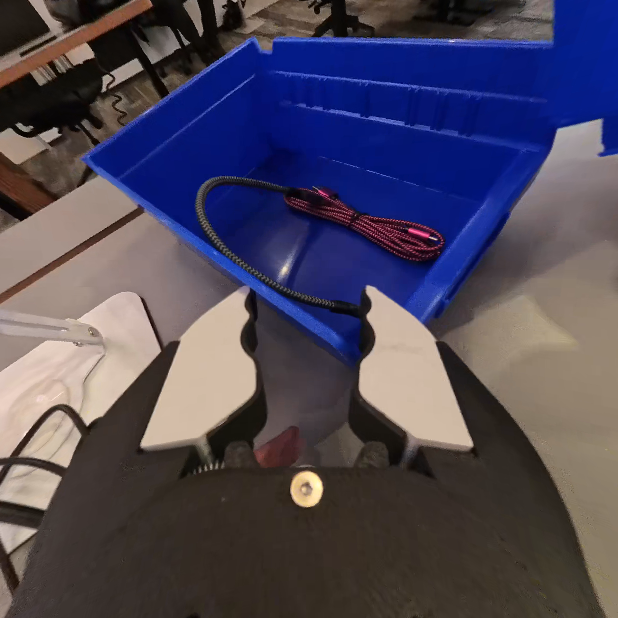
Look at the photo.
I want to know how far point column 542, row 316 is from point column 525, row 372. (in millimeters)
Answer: 44 millimeters
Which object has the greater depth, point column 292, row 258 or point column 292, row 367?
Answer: point column 292, row 258
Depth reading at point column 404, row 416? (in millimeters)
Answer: 66 millimeters
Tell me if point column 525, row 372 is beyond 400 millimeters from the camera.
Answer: no
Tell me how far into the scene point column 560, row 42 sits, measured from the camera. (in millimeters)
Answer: 126 millimeters
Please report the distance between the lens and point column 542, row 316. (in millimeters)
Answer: 178 millimeters
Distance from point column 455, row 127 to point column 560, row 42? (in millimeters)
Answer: 70 millimeters
